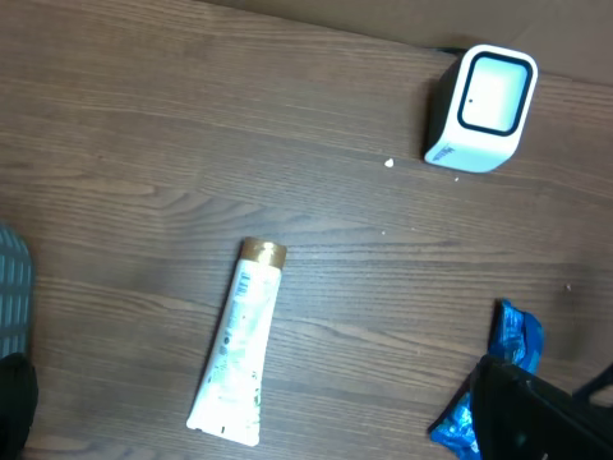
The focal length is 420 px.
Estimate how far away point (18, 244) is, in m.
0.399
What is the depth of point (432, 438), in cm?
46.6
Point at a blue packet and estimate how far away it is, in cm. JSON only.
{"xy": [516, 336], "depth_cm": 47.1}
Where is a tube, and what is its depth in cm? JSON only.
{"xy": [224, 415], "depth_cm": 43.3}
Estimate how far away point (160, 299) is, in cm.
46.8
